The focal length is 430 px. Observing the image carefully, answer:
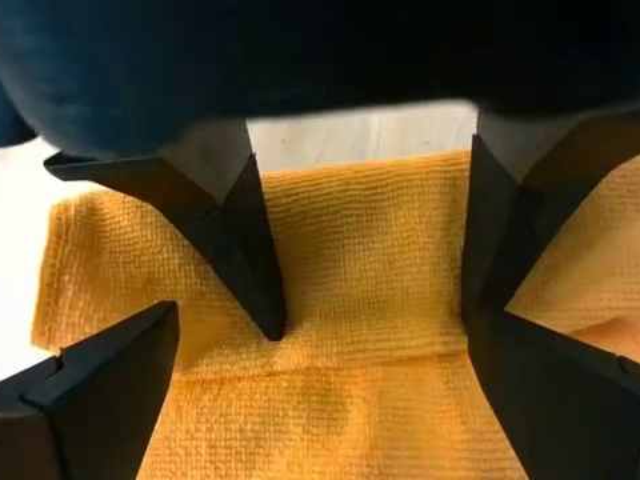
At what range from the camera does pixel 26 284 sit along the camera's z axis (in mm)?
148

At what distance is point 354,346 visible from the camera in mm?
118

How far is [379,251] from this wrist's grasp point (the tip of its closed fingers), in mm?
23

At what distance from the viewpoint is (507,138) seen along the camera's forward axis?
0.085 m

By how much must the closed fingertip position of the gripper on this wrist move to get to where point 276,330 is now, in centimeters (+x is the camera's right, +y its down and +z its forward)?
(-1.3, 0.4, 0.7)

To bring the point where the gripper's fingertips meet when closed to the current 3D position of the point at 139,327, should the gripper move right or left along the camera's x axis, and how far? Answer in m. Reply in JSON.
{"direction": "left", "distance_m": 0.038}

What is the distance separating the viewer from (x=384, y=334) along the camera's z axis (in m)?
0.117

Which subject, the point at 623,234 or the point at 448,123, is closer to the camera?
the point at 623,234

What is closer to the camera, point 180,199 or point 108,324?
point 180,199

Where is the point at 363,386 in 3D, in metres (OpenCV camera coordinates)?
(0.011, 0.039, 0.117)

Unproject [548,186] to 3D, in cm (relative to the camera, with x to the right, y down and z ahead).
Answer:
(4.2, -1.0, 8.2)

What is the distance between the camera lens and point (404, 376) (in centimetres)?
11.8

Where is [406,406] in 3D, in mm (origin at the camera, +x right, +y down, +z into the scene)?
(22, 43, 114)

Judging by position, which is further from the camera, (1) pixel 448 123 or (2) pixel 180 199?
(1) pixel 448 123

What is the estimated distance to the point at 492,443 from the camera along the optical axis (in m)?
0.111

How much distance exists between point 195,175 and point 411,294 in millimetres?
65

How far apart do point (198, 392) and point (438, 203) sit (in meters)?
0.083

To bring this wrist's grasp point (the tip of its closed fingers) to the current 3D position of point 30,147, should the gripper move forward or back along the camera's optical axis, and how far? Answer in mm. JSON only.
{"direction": "forward", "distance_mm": 67}

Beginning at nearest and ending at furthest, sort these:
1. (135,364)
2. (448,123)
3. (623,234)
(135,364) → (623,234) → (448,123)

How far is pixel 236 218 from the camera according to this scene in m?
0.091

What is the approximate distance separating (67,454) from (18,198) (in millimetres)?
147

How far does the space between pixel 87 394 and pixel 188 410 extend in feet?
0.192

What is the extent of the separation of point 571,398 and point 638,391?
12 millimetres

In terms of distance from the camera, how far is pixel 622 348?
0.114 metres

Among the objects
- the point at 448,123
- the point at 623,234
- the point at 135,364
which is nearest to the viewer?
the point at 135,364

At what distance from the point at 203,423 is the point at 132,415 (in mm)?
41

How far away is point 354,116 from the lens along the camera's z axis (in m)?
0.169
